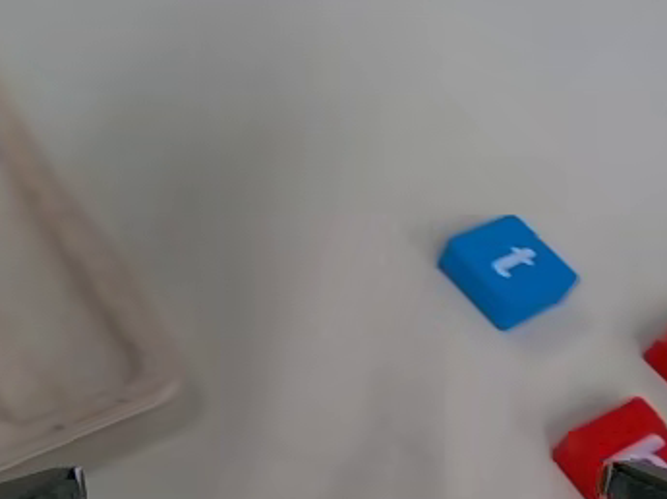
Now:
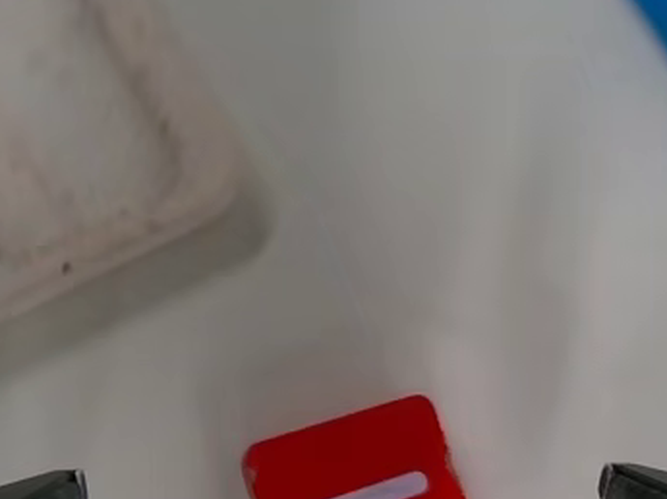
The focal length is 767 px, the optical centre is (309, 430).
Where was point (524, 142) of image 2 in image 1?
[379, 355]
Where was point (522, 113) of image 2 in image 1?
[376, 338]
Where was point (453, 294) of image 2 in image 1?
[335, 449]
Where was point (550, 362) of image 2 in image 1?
[409, 492]
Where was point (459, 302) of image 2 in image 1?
[339, 453]
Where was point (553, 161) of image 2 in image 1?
[401, 366]
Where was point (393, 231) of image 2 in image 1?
[290, 409]
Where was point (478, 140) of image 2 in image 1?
[347, 354]
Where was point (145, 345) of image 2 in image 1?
[112, 483]
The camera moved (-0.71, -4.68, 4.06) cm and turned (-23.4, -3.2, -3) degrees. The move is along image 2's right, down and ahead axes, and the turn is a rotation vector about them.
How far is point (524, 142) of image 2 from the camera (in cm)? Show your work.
Match in image 1: (379, 355)
Lens distortion: small
Corrected for the turn = (379, 355) rotated by (23.4, 3.2, 3) degrees = (449, 9)
Shift in y = 9 - 142 = -133 px
Pixels from centre = 9 - 430 = -421 px
Depth = (focal length · move down - pixels from centre · move ahead) / shift = (767 · (-4.68) - (-421) · 4.06) / (-133) = (-3589.56 - (-1709.26)) / (-133) = -1880.3 / (-133) = 14.1 cm
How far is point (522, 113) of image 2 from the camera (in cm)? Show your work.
Match in image 1: (376, 338)
Lens distortion: small
Corrected for the turn = (376, 338) rotated by (23.4, 3.2, 3) degrees = (448, -13)
Shift in y = -13 - 113 = -126 px
Pixels from centre = -13 - 430 = -443 px
Depth = (focal length · move down - pixels from centre · move ahead) / shift = (767 · (-4.68) - (-443) · 4.06) / (-126) = (-3589.56 - (-1798.58)) / (-126) = -1790.98 / (-126) = 14.2 cm
